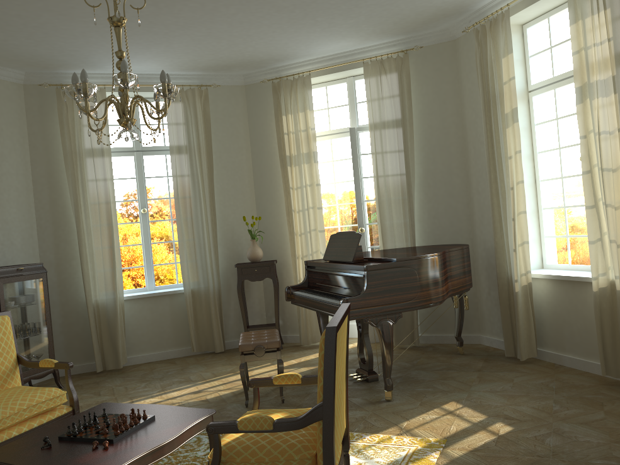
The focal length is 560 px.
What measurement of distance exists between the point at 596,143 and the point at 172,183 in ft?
16.8

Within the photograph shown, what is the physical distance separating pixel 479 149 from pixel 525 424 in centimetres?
319

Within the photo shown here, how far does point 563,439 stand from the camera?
3598mm

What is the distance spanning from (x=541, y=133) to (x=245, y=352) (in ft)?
12.0

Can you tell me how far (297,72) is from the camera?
283 inches

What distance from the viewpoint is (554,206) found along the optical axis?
5613mm

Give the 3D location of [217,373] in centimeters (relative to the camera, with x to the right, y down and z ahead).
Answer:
(-102, 155, 612)

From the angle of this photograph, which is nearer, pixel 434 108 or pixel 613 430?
pixel 613 430

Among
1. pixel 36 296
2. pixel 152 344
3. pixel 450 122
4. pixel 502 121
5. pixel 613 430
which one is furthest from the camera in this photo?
pixel 152 344

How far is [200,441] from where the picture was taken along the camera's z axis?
4.13 meters

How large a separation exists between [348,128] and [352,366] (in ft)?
10.1

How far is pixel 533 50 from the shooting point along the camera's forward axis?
18.6 feet

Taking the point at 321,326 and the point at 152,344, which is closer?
the point at 321,326

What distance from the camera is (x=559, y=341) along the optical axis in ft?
17.3

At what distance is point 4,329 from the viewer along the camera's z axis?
410 cm

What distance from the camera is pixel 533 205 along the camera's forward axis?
228 inches

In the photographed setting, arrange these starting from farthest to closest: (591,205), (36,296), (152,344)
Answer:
1. (152,344)
2. (36,296)
3. (591,205)

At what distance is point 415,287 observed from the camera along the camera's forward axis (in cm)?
472

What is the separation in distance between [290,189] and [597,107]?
3770 mm

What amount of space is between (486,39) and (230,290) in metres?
4.31

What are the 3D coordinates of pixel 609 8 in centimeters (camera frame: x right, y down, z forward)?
(229, -171, 425)

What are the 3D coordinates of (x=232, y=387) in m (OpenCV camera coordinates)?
(-0.77, 1.53, 5.51)
